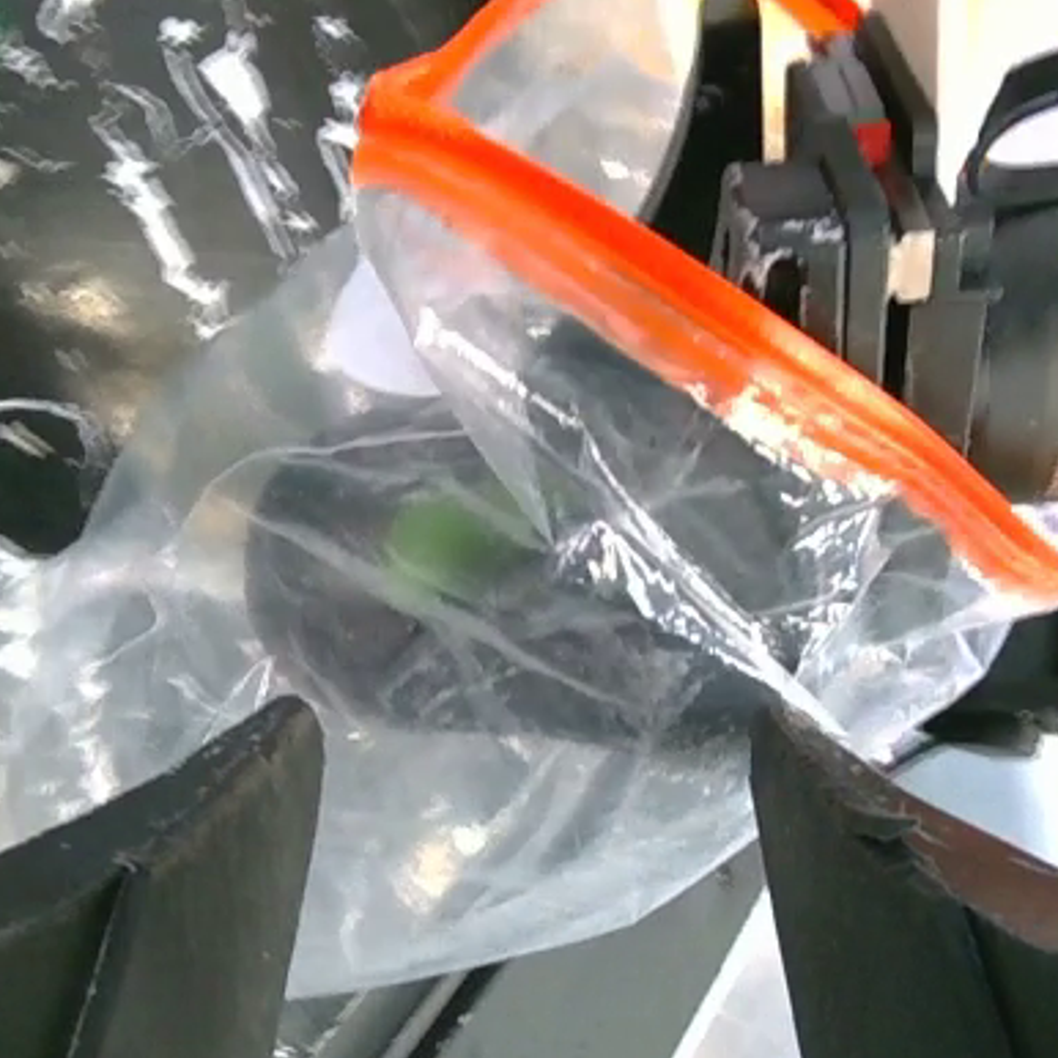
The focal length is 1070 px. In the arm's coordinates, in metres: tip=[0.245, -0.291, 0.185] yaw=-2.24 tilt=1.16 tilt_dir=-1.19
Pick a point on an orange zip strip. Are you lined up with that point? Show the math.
Orange zip strip: at (689, 324)
Where the gripper would land if lowered straight down: (20, 682)
Gap right in the picture: about -0.005 m, after correcting for the viewing angle (in raw pixels, the point is right of the landing spot)
Gap up in the picture: about 0.050 m
Picture right, in the arm's axes = (cos(yaw), sin(yaw)) = (cos(-2.24), sin(-2.24)) = (-0.620, -0.784)
Picture up, in the arm's axes = (-sin(yaw), cos(yaw)) = (0.784, -0.620)
Move = gap right * picture right + gap up * picture up = -0.005 * (-0.620, -0.784) + 0.050 * (0.784, -0.620) = (0.042, -0.027) m
Target = tip + move = (0.245, -0.291) + (0.042, -0.027) = (0.287, -0.318) m
Distance to move = sqrt(0.042^2 + (-0.027)^2) = 0.050 m
Lined up (within 0.02 m)? 0.050 >= 0.02, so no
